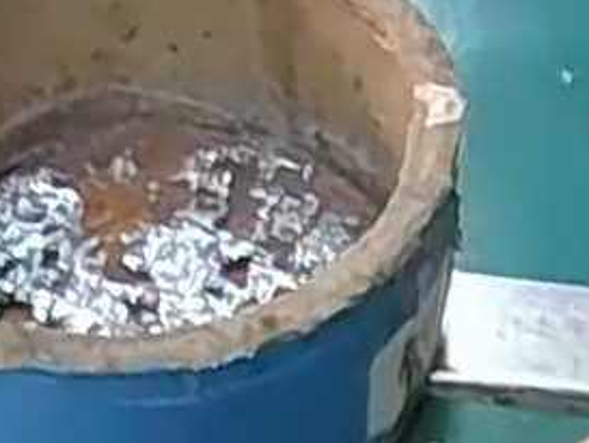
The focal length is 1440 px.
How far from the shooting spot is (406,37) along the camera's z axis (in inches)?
11.20

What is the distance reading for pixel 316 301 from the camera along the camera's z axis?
0.788ft

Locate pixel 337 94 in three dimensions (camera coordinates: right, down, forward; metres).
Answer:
(0.010, -0.028, 0.321)

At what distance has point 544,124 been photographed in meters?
0.363

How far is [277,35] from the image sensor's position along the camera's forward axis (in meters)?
0.323

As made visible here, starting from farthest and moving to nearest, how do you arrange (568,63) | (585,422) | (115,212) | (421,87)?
(568,63) → (115,212) → (585,422) → (421,87)

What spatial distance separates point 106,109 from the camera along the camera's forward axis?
34.6cm

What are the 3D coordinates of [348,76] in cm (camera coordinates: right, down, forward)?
(1.2, -3.2, 31.5)

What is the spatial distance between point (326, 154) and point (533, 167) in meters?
0.052

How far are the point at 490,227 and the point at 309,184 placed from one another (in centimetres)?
4.4

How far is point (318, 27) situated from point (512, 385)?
0.087 metres

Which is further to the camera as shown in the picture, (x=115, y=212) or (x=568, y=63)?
(x=568, y=63)

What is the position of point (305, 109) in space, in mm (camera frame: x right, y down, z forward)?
(3, -26, 334)

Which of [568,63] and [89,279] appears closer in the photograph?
[89,279]

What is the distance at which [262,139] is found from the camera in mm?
349

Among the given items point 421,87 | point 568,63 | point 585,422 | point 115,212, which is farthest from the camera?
point 568,63

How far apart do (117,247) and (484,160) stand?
92 mm

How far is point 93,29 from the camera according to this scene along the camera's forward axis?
0.328 metres

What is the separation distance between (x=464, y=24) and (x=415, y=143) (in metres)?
0.131

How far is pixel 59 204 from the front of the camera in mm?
332

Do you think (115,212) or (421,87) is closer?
(421,87)

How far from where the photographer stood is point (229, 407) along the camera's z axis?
245 mm

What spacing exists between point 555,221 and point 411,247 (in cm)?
9.7
